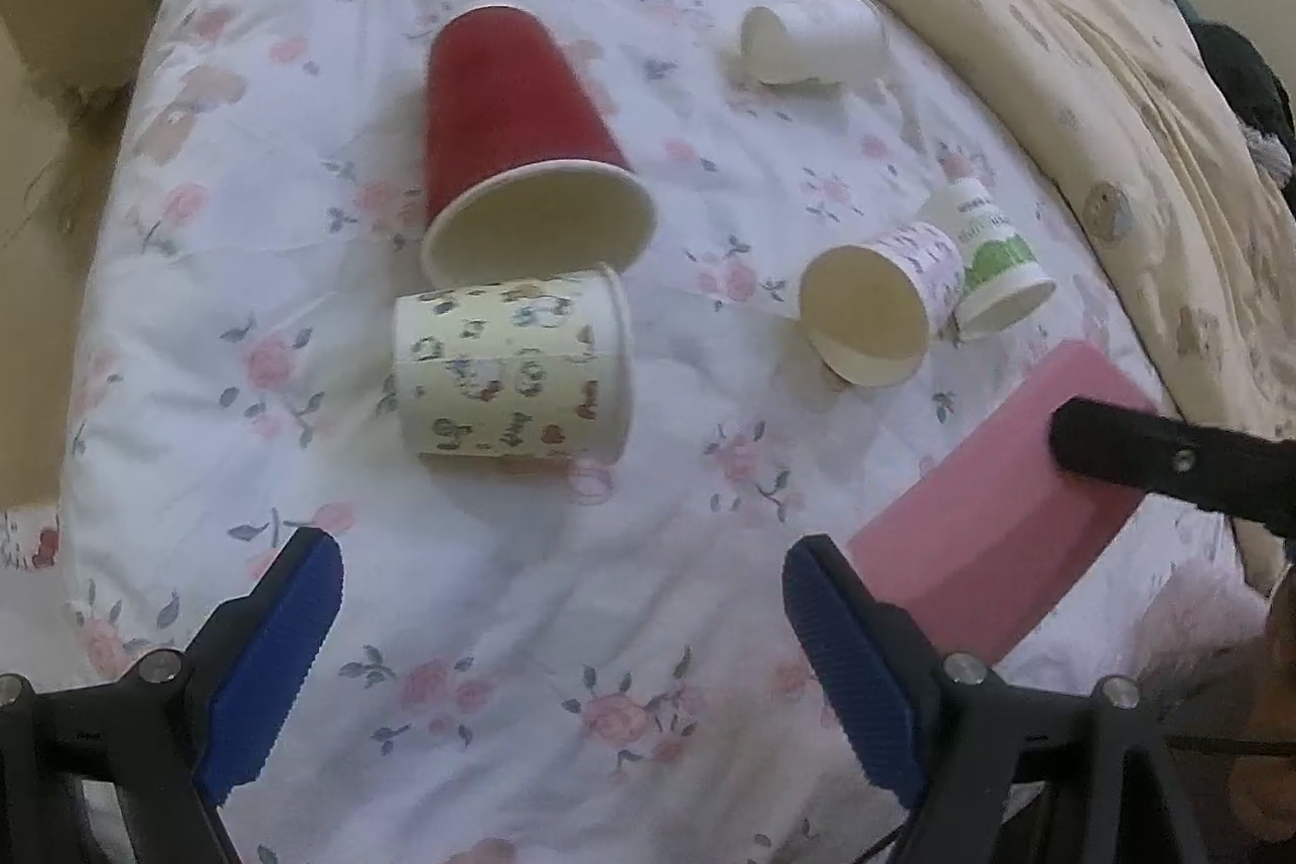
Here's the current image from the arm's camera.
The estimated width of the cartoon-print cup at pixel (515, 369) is 7.0 cm.
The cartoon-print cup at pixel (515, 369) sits 18.2 cm from the camera.
